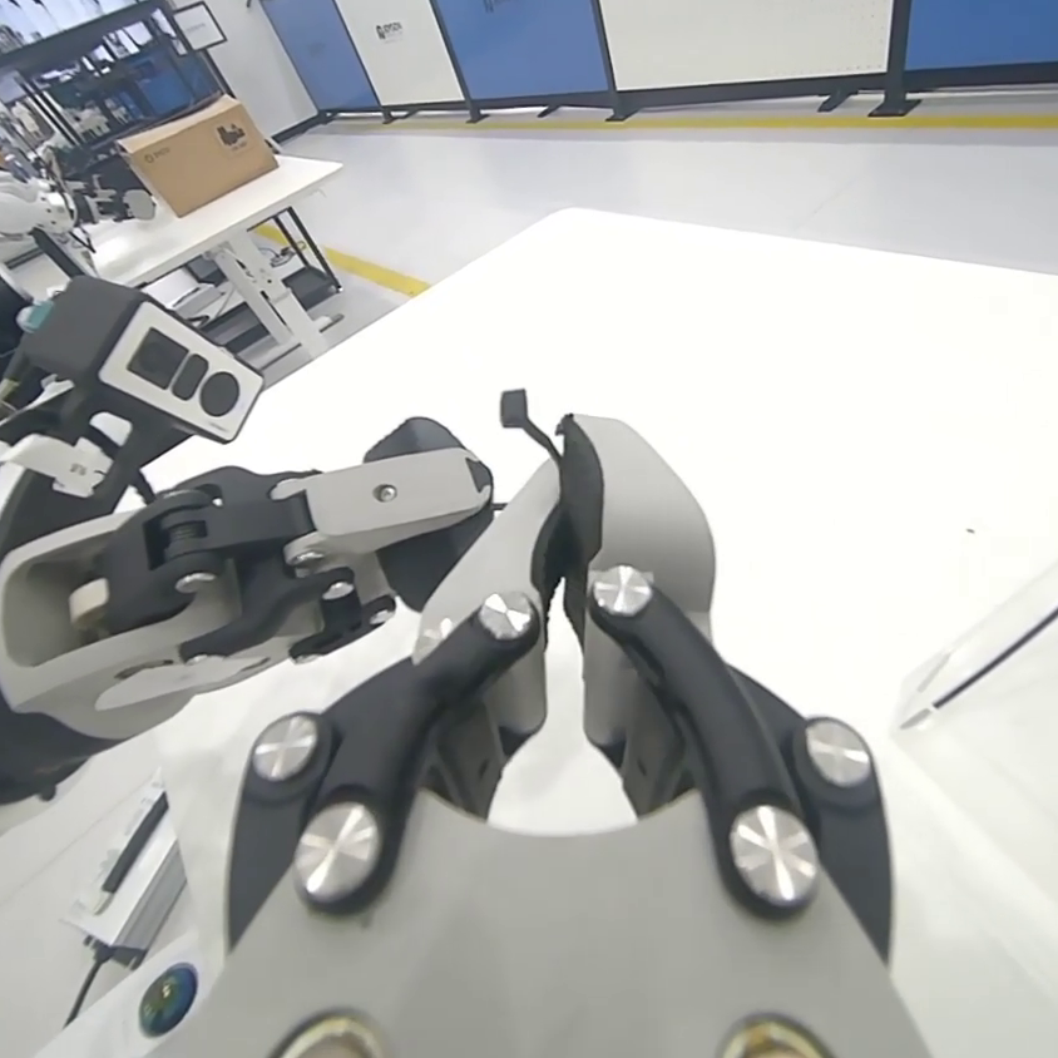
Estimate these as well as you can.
In this photo, of the cardboard box and the black strip seen at 1038,632, the more distant one is the cardboard box.
The length of the cardboard box is about 29 cm.
Straight-line distance, the black strip seen at 1038,632 to the cardboard box seen at 197,158: 184 cm.
